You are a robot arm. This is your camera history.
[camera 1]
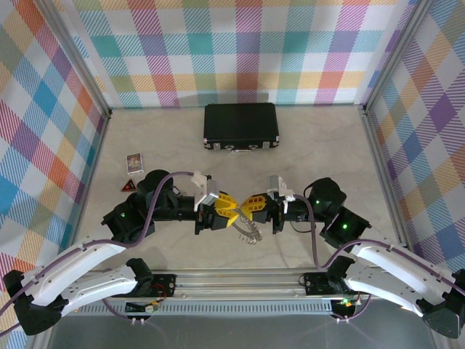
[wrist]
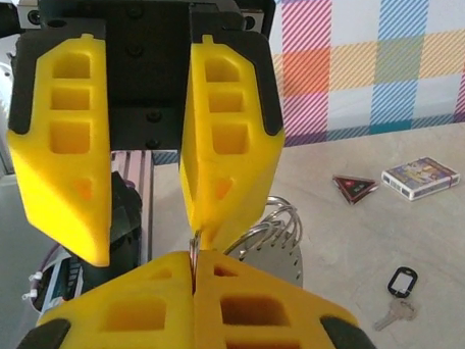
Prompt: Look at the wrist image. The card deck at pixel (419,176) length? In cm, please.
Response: 9.1cm

